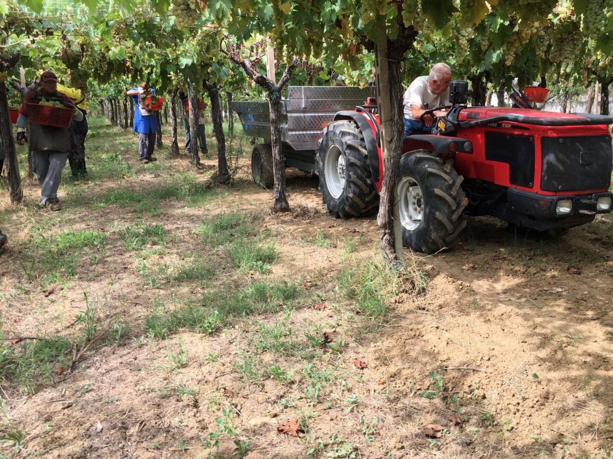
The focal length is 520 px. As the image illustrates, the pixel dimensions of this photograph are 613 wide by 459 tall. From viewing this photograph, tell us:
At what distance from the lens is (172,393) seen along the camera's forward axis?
3.03 metres

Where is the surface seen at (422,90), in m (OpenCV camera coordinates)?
(1.24, -1.48, 5.48)

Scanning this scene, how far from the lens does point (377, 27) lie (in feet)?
11.5

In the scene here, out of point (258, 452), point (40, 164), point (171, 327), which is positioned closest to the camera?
point (258, 452)

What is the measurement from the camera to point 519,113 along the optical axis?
15.5ft

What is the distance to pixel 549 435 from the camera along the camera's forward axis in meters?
2.62

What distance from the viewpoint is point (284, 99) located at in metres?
7.18

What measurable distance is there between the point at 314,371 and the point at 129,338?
4.68 ft

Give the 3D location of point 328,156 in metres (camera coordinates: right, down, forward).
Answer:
(0.29, -0.96, 6.82)

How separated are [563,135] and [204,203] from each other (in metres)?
5.08

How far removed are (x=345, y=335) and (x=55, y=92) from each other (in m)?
6.12

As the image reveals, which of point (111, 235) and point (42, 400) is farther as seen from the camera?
point (111, 235)

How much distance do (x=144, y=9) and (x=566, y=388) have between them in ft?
19.5

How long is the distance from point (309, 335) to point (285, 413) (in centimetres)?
79

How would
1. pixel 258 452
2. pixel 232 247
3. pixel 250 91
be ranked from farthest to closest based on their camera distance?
pixel 250 91 > pixel 232 247 > pixel 258 452

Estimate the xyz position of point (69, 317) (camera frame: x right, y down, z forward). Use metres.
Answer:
(-1.86, 0.69, 4.05)

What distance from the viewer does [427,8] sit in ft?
8.37

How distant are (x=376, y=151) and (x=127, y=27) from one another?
3645 millimetres

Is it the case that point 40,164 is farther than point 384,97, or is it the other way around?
point 40,164

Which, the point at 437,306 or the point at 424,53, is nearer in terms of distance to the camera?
the point at 437,306

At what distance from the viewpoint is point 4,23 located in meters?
6.78

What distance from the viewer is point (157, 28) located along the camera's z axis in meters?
6.75

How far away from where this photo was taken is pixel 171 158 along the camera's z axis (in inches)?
527
